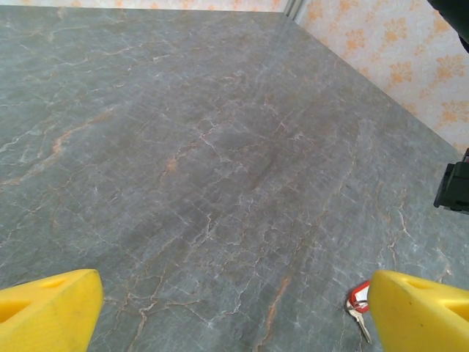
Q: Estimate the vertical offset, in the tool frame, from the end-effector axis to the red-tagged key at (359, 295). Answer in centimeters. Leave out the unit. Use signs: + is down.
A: 15.9
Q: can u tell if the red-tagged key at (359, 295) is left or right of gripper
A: right
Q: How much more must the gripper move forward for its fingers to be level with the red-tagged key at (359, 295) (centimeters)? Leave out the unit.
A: 13.9
